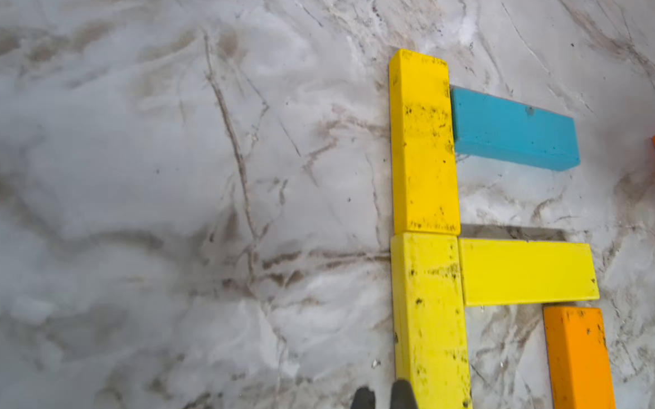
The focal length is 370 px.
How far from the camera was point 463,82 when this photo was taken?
0.215m

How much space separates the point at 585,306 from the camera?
204 millimetres

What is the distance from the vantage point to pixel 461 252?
0.171 m

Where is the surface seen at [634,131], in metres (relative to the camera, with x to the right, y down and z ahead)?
(0.231, -0.051, 0.256)

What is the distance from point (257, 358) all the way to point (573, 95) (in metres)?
0.254

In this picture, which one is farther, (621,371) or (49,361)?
(621,371)

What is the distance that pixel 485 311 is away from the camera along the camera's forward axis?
18.5 centimetres

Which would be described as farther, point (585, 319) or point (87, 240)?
point (585, 319)

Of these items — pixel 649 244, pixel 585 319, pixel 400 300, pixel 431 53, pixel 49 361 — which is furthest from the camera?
pixel 649 244

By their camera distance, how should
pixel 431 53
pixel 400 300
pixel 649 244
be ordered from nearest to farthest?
1. pixel 400 300
2. pixel 431 53
3. pixel 649 244

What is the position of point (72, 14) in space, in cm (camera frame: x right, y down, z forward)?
(-10.0, -7.1, 16.0)

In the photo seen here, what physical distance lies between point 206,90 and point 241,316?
90 millimetres

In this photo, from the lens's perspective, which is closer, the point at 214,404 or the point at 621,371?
the point at 214,404

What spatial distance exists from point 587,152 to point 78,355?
28.7 cm

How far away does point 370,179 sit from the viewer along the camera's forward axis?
182 millimetres

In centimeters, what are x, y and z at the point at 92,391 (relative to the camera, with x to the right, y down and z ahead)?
(-7.6, 5.7, 13.5)

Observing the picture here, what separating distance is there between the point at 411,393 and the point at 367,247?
0.285 feet

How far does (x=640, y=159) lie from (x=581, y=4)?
122 millimetres

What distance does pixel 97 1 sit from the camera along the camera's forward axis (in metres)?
0.164

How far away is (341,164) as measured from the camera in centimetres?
17.9

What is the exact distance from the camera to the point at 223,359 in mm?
147

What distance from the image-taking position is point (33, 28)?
0.508 ft

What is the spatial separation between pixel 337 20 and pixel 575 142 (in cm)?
15.6
